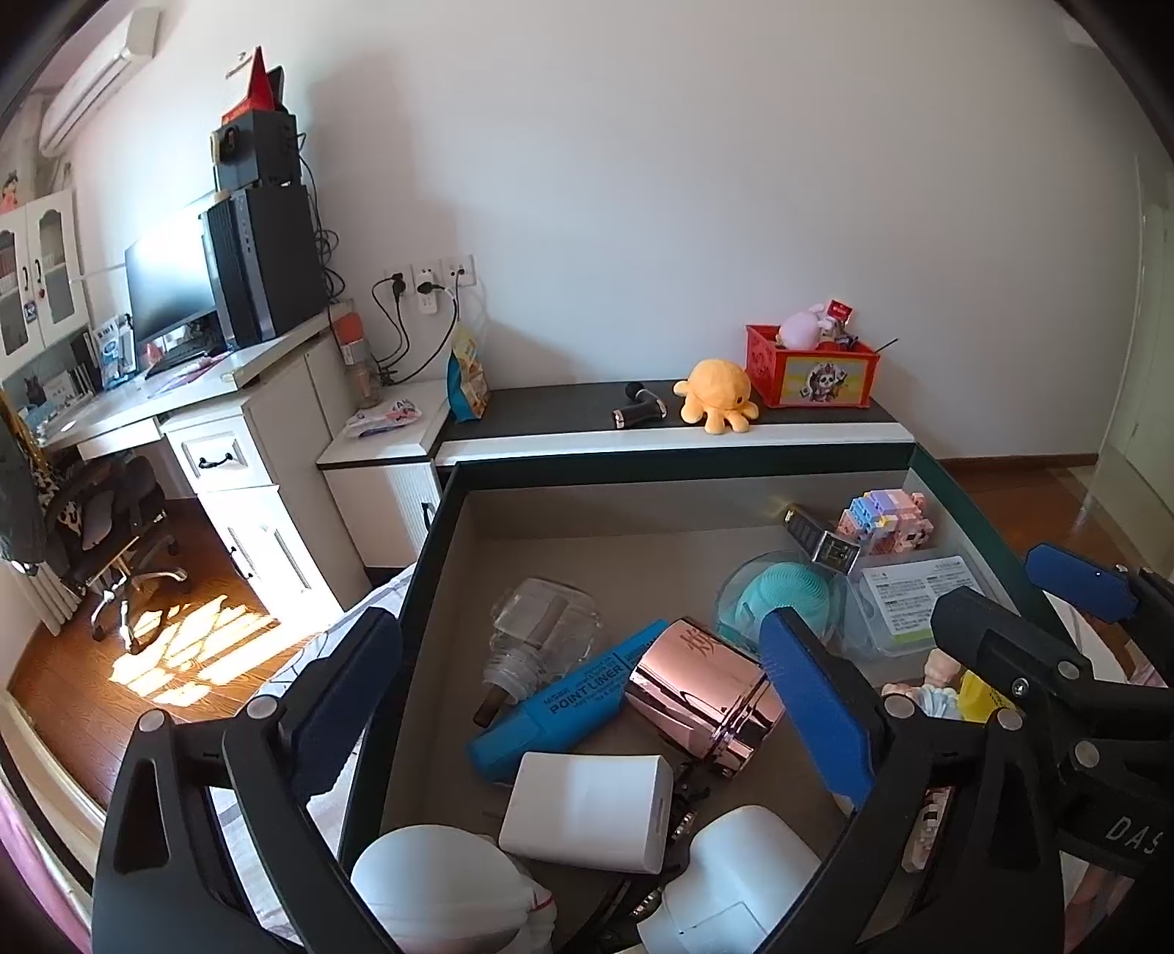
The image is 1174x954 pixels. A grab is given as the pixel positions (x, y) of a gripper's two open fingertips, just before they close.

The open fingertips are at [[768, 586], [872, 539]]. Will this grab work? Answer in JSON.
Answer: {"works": false, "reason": "blocked"}

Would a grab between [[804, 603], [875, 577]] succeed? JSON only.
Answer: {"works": false, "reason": "slips"}

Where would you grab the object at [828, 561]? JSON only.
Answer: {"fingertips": [[769, 556], [853, 537]]}

